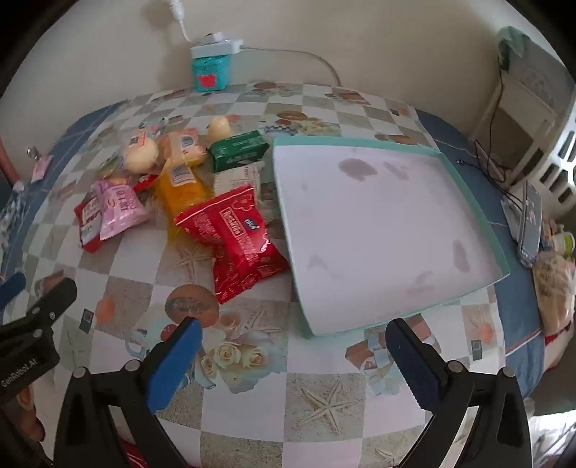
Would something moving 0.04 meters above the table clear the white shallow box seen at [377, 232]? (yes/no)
Yes.
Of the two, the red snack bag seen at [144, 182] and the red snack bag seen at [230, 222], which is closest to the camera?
red snack bag seen at [230, 222]
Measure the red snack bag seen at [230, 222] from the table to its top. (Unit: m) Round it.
0.04
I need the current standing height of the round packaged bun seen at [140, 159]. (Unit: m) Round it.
0.04
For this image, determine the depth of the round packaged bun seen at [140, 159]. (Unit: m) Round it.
0.22
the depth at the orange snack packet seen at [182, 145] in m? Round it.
0.24
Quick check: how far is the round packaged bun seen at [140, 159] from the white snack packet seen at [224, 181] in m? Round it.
0.13
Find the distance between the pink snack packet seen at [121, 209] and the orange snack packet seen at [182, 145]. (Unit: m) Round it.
0.11
